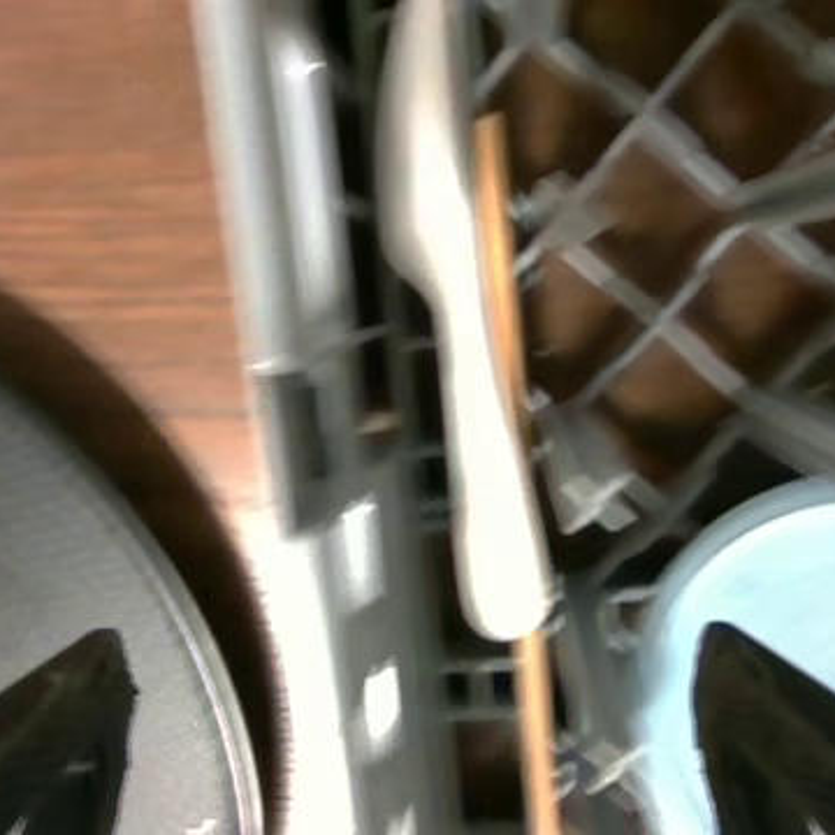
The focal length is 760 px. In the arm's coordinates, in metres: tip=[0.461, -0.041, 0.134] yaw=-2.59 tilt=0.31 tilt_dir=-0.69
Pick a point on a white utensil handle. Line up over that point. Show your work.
White utensil handle: pixel (495, 525)
Where the gripper would land: (456, 487)
Gap right in the image ~ 0.011 m
Gap up in the image ~ -0.009 m
Image right, in the arm's axes = (cos(yaw), sin(yaw)) = (cos(-2.59), sin(-2.59)) = (-0.852, -0.524)
Image up, in the arm's axes = (-sin(yaw), cos(yaw)) = (0.524, -0.852)
Move = gap right * image right + gap up * image up = 0.011 * (-0.852, -0.524) + (-0.009) * (0.524, -0.852) = (-0.014, 0.002) m
New position = tip + move = (0.461, -0.041) + (-0.014, 0.002) = (0.447, -0.039) m
Distance to move = sqrt((-0.014)**2 + 0.002**2) = 0.014 m
Lined up to begin with (within 0.02 m)? 0.014 < 0.02, so yes
